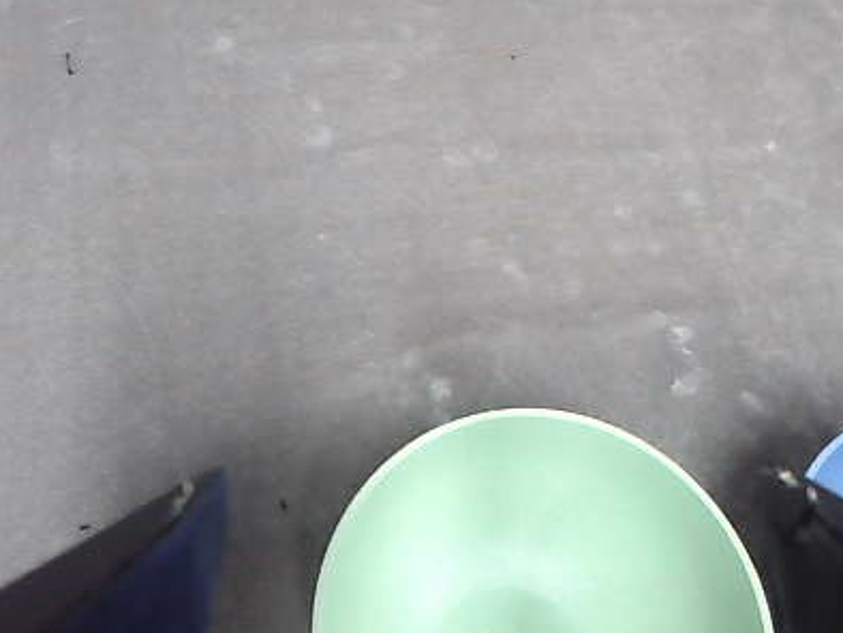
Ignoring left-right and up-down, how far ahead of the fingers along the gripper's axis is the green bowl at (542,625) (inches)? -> 8 inches
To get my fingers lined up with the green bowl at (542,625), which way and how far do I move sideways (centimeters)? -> 2 centimeters to the right
